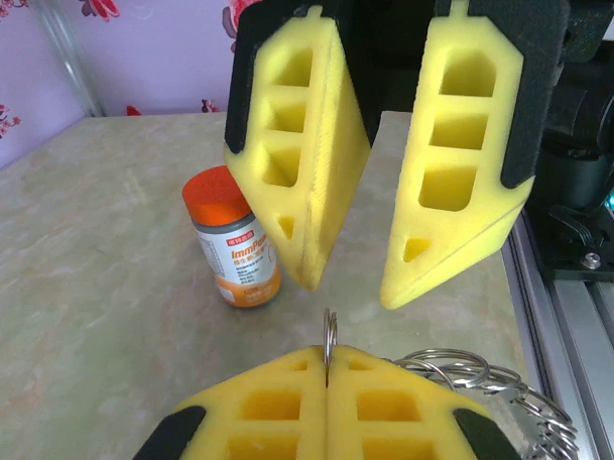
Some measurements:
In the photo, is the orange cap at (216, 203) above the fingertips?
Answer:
Yes.
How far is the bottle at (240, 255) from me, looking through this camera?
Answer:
The camera sees the bottle at (240, 255) at a depth of 28.8 centimeters.
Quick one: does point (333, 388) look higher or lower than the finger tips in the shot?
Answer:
In the shot, point (333, 388) appears lower than the finger tips.
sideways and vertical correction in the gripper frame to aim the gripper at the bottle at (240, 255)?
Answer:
Aligning the claw with the bottle at (240, 255) in the gripper's frame takes 6.4 centimeters left and 9.2 centimeters down.
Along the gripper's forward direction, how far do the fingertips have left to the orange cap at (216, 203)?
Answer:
Looking down the gripper's axis, the fingertips are behind the orange cap at (216, 203) by 16.4 centimeters.
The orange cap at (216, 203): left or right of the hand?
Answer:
With the gripper as reference, the orange cap at (216, 203) sits to the left.
